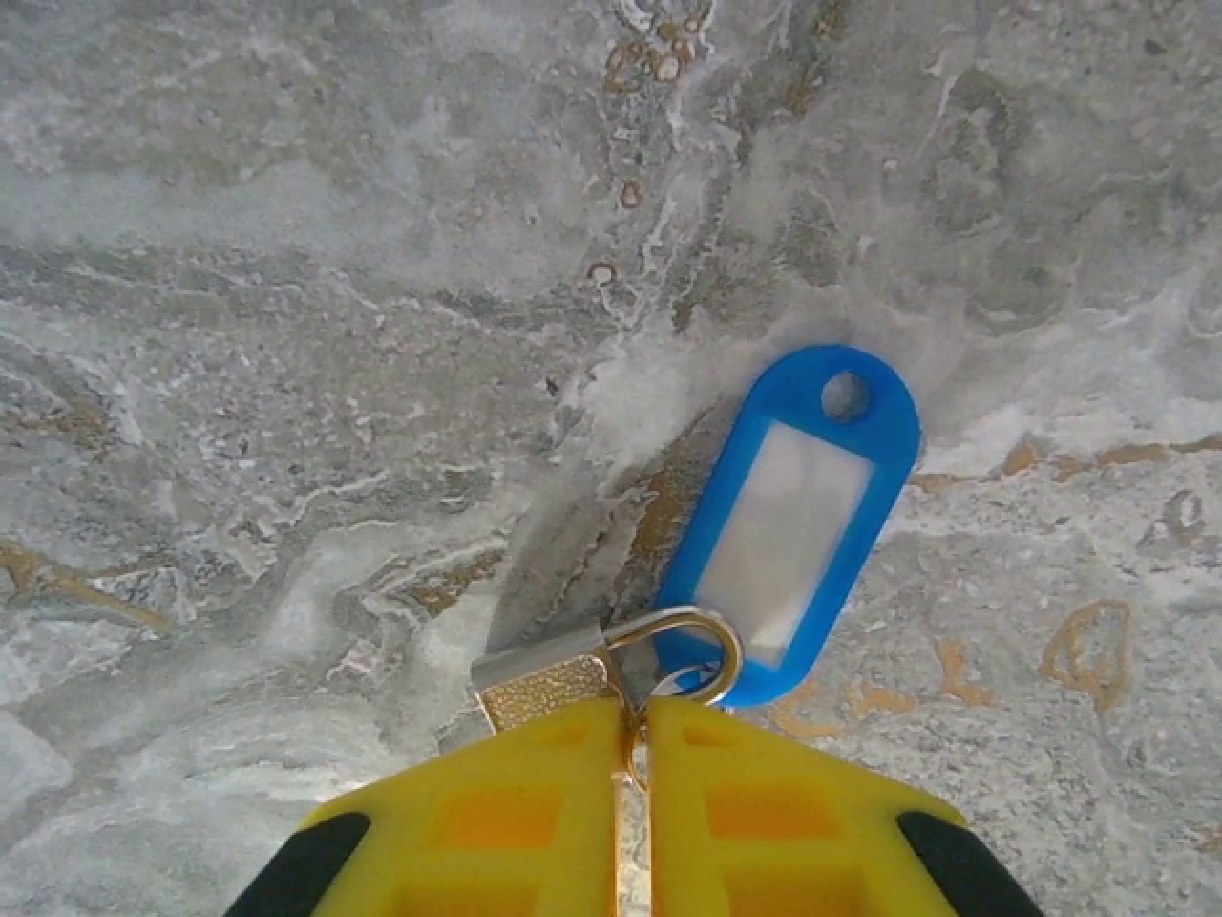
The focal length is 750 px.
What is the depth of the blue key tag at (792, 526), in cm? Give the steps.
True span ≈ 2.4 cm
Edge pixels: (707, 484), (864, 563)
Apparent span = √((864 - 707)² + (563 - 484)²) = 176 px
Depth = focal length · true span / apparent span = 750 · 2.4 / 176 = 10.2 cm
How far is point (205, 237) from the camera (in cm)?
8.6
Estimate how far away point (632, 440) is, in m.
0.094
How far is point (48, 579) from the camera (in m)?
0.093
